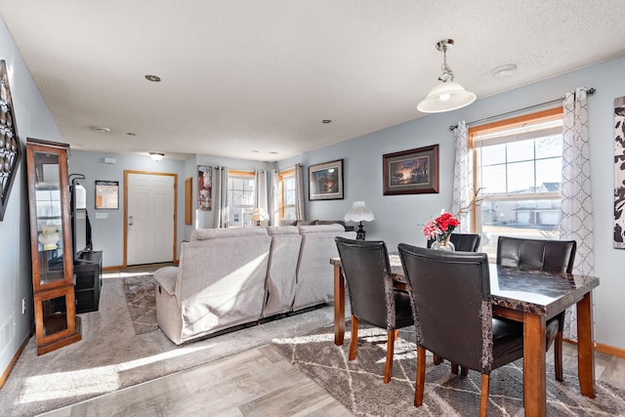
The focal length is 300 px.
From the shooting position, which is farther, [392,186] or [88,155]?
[88,155]

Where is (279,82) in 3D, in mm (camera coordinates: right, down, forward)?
(-321, -1237, 2932)

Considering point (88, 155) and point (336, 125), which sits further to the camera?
point (88, 155)

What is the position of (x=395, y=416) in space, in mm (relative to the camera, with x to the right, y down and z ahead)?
(464, 1170, 1680)

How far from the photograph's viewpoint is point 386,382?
2.00 meters

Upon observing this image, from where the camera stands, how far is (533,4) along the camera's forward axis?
1.83m

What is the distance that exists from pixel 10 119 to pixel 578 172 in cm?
450

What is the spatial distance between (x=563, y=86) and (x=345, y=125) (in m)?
2.47

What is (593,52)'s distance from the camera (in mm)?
2385

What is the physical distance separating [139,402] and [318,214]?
4.40 m

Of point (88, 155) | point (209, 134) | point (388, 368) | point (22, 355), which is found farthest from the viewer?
point (88, 155)

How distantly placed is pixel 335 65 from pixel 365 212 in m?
2.40

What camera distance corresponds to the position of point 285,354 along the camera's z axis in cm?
241

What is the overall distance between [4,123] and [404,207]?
4100 mm

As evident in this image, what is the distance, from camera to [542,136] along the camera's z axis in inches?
117

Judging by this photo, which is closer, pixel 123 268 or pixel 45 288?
pixel 45 288

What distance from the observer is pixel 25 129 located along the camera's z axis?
2.62 m

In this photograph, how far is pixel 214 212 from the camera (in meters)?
6.40

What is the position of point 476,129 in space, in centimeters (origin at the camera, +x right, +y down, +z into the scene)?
(188, -91, 344)

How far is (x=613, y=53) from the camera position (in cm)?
240

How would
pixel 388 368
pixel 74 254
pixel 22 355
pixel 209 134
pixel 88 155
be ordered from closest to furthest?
pixel 388 368 < pixel 22 355 < pixel 74 254 < pixel 209 134 < pixel 88 155

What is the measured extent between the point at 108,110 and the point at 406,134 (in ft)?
12.8

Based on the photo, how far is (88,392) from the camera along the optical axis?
1910mm
